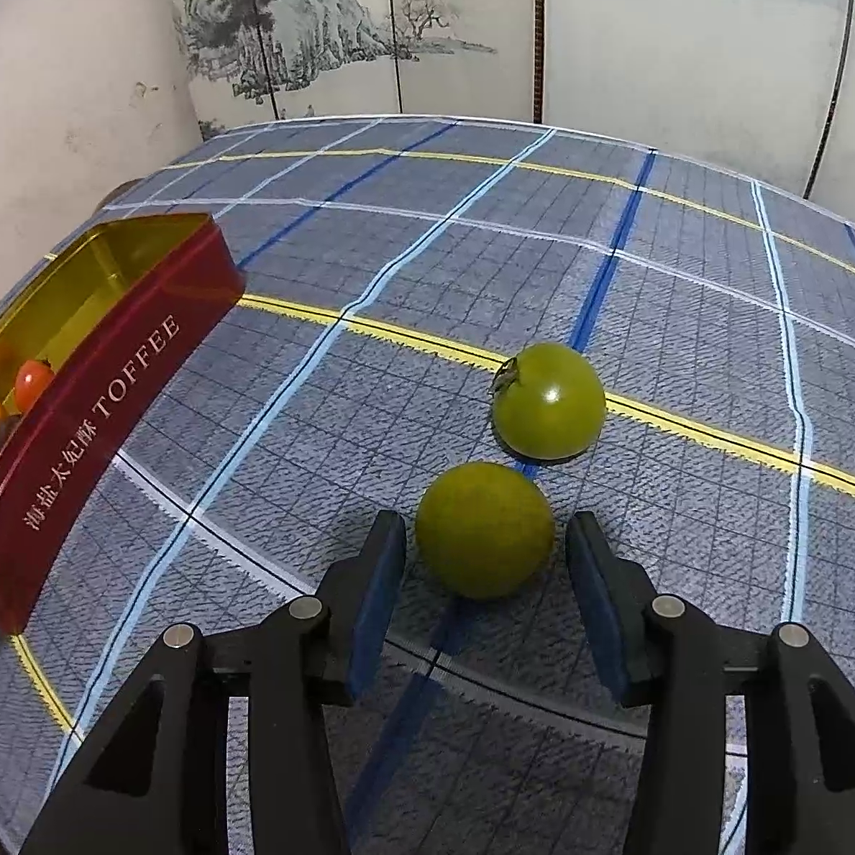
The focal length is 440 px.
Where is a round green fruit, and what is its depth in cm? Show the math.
Position in the image: (485, 522)
Endpoints: (432, 572), (533, 483)
Apparent size = √((533 − 432)² + (572 − 483)²) = 135 px
True size ≈ 3.4 cm
Distance = focal length × true size / apparent size = 440 × 3.4 / 135 = 11.1 cm
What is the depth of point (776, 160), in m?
0.525
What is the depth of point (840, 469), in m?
0.138
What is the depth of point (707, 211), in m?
0.273
